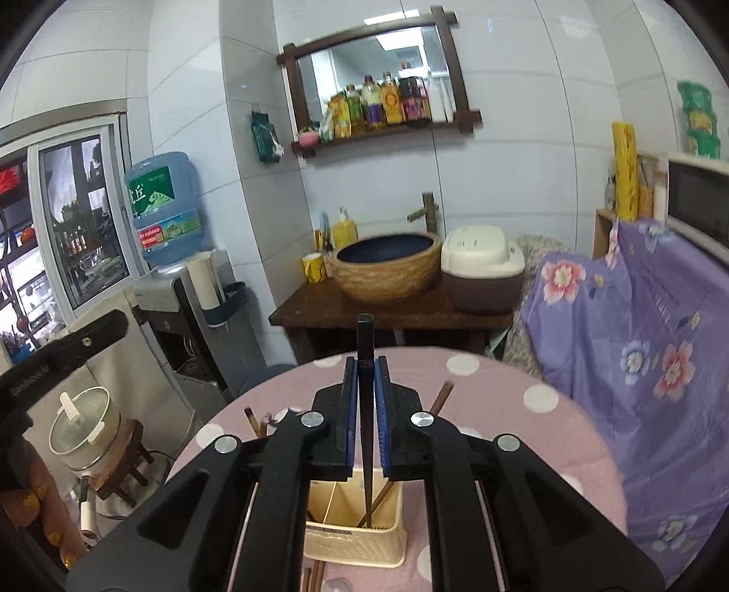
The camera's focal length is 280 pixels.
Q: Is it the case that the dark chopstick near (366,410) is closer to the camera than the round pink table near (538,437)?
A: Yes.
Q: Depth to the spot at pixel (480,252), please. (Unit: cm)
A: It's 63.7 centimetres away.
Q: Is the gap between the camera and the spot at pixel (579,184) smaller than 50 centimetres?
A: No.
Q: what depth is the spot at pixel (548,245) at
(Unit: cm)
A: I'd say 82.7 centimetres.
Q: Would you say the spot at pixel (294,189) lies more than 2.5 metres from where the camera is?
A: No.
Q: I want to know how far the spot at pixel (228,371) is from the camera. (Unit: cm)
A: Roughly 94.9 centimetres from the viewpoint.
